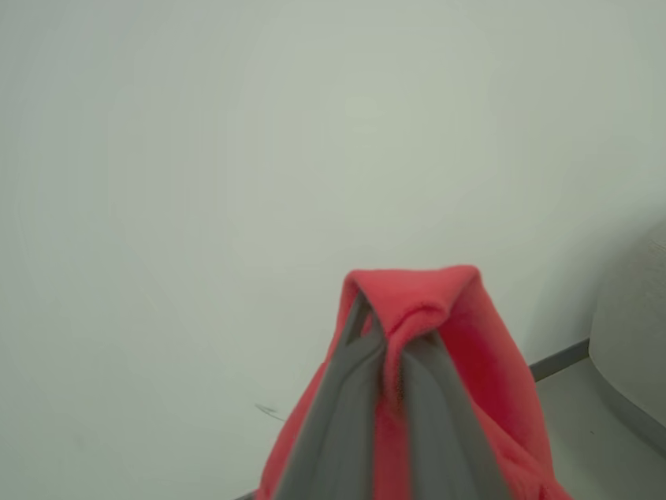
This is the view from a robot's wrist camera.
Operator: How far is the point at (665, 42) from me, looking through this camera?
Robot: 0.431 m
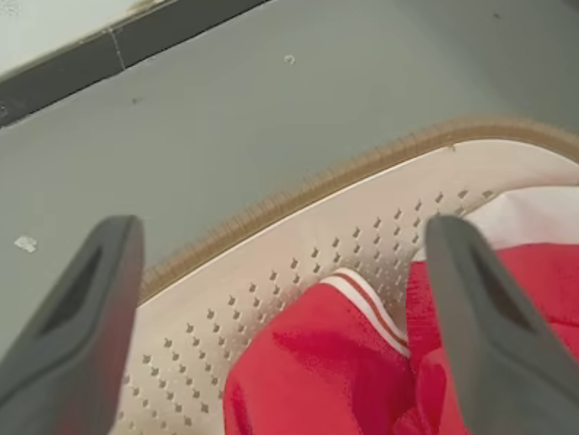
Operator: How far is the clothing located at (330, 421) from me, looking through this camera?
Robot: 0.321 m
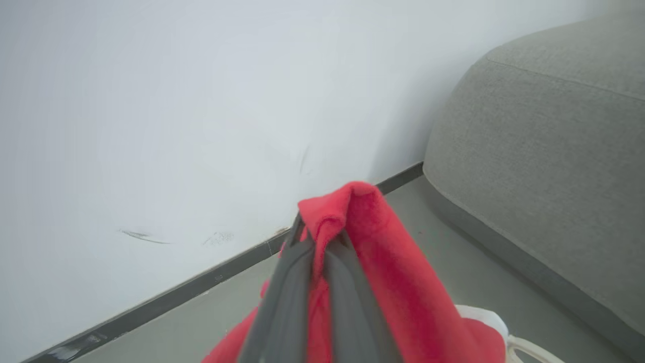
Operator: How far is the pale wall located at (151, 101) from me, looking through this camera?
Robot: 0.250 m
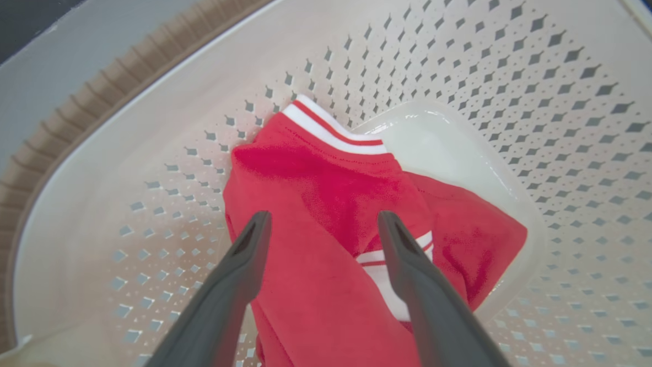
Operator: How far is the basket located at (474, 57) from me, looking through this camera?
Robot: 0.166 m
